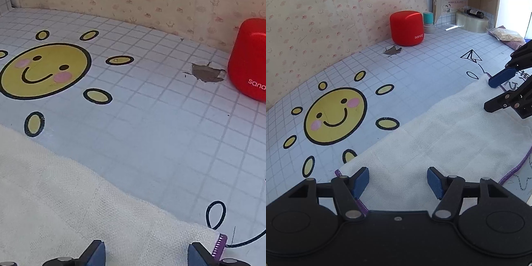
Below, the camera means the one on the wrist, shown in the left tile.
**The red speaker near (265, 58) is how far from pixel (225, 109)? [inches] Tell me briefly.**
Measured in 3D, the distance from pixel (225, 109) to the red speaker near (265, 58) is 2.7 in.

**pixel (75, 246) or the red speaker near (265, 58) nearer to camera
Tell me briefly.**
Weighing pixel (75, 246) against the red speaker near (265, 58) for camera distance, the nearer is pixel (75, 246).

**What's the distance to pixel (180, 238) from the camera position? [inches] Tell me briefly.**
The camera is separated from pixel (180, 238) by 6.2 in.

